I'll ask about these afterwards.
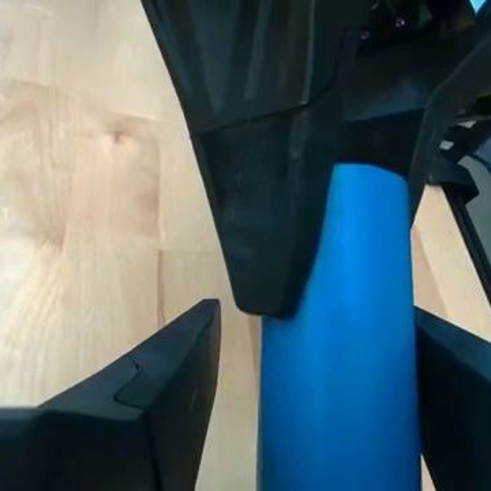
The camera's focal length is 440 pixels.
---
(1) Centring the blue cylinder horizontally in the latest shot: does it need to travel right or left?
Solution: Left
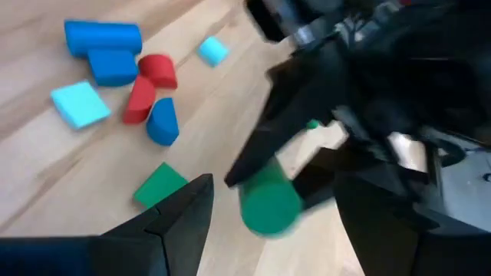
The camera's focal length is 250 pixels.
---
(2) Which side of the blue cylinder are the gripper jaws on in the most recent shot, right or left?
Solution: Right
